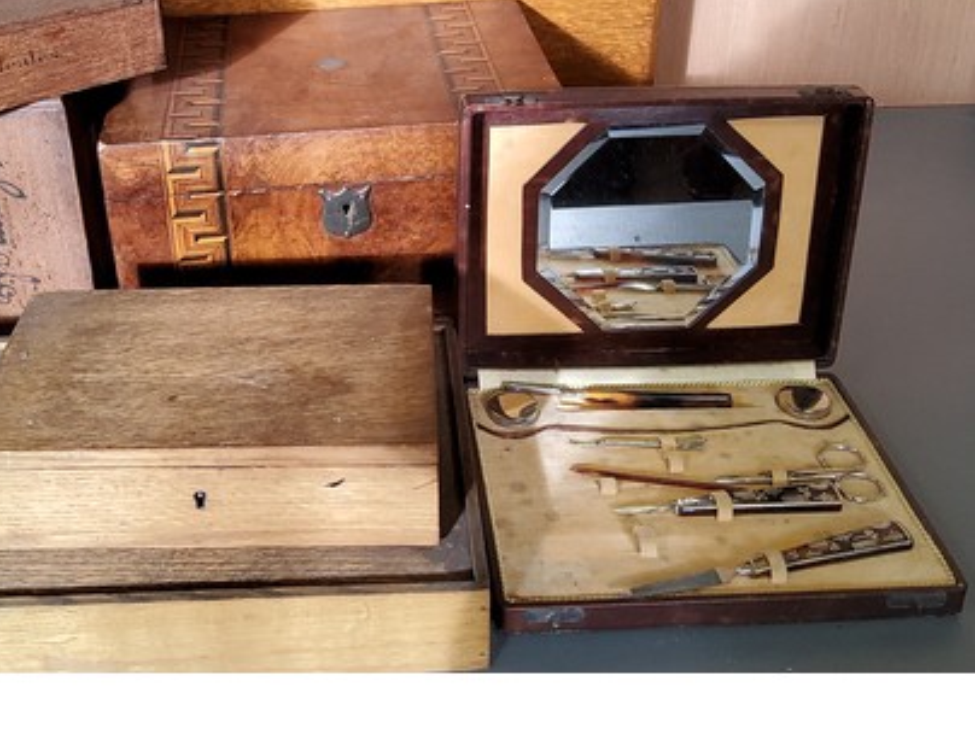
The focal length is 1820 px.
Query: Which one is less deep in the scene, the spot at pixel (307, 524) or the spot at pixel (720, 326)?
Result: The spot at pixel (307, 524).
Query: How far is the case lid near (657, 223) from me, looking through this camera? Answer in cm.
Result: Roughly 99.0 cm.
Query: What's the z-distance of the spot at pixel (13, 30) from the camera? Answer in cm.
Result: That's 96.3 cm.
